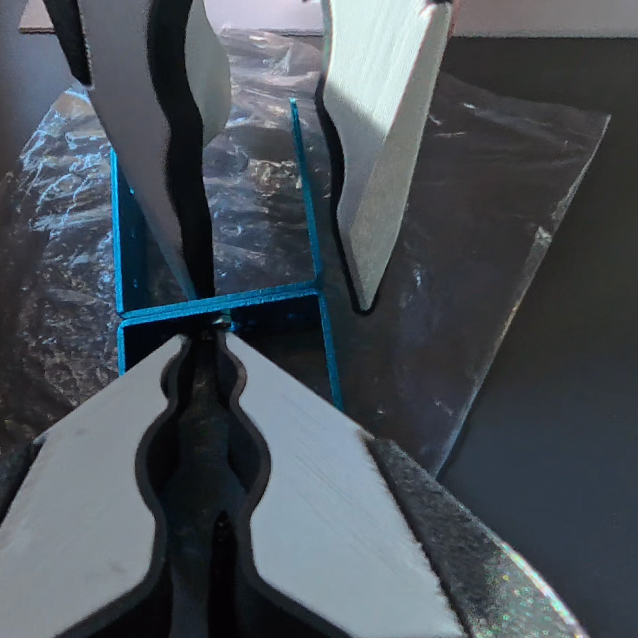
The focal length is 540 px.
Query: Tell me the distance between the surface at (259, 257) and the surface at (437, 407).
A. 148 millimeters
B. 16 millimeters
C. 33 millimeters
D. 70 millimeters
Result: D
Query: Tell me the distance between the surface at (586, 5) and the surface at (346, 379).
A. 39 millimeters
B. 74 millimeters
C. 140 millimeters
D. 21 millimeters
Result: C
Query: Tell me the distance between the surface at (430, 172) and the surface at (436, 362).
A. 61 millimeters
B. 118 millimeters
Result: A
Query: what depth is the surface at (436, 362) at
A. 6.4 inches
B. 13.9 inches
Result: A
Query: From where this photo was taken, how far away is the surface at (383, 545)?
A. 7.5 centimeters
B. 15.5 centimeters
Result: A
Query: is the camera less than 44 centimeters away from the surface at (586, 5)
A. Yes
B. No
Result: A
